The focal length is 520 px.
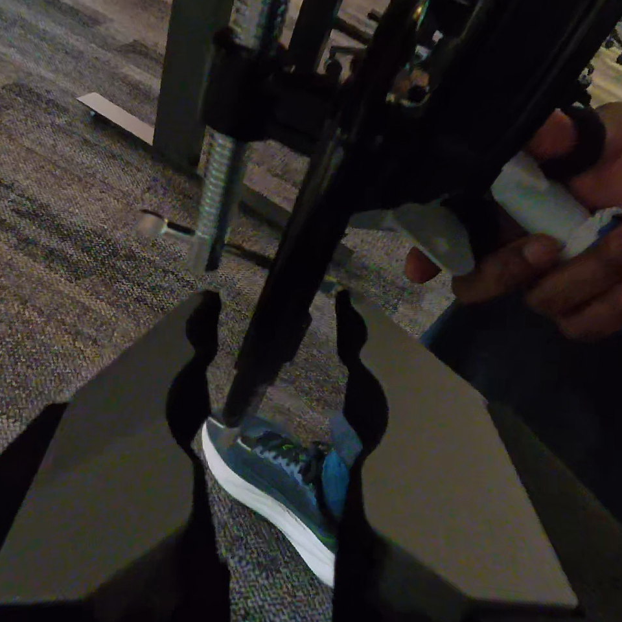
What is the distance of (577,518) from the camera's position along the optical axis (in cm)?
7.3

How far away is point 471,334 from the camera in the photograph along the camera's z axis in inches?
16.71

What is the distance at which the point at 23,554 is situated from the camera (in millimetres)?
63

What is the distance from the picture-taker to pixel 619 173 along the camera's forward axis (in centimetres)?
21.6

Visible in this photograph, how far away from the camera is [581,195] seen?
22.5cm

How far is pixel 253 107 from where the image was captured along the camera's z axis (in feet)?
0.484

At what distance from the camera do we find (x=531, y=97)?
0.131 m

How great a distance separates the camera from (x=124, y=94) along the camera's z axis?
132.6 cm

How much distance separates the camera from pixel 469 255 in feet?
0.804
